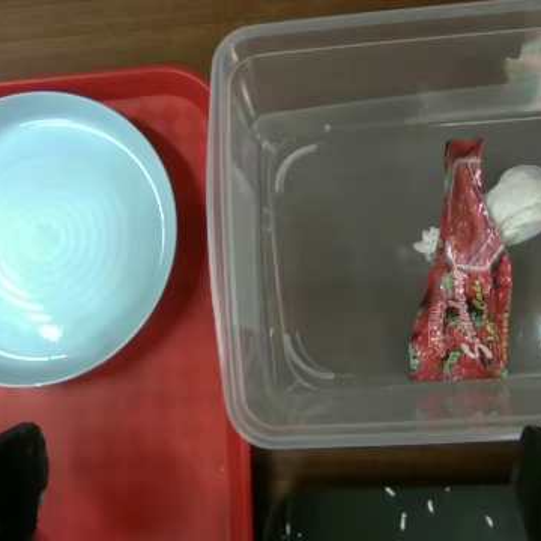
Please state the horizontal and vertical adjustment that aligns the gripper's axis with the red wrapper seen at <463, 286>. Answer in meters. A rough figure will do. You'd move 0.10 meters right and 0.05 meters down.
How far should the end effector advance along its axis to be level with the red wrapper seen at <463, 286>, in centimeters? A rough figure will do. Estimated 17 centimeters.
